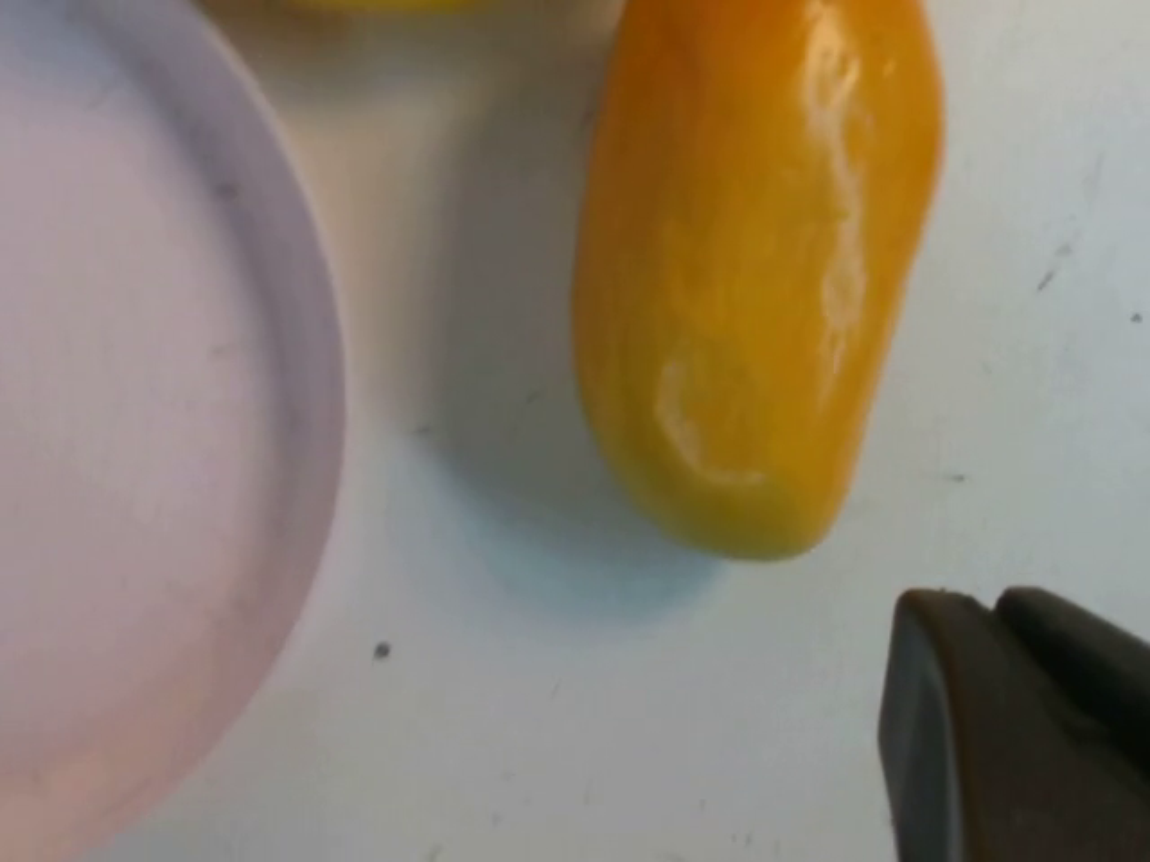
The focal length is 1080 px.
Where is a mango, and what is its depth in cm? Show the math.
Pixel: (768, 144)
Endpoints: (578, 242), (902, 290)
Span in pixels = √((902 − 578)² + (290 − 242)²) = 328 px
Real span ≈ 5.7 cm
Depth = focal length × real span / span in pixels = 1080 × 5.7 / 328 = 18.8 cm
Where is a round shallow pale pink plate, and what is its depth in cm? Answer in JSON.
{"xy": [173, 367], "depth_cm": 22.1}
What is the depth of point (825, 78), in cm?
17.3
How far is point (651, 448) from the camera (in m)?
0.186
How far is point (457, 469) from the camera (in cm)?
23.2
